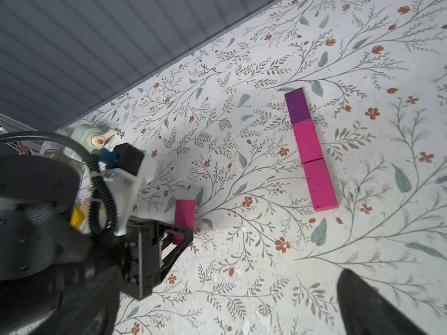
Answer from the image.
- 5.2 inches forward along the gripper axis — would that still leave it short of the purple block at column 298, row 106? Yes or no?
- yes
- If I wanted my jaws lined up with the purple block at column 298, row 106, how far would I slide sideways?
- right: 4.1 inches
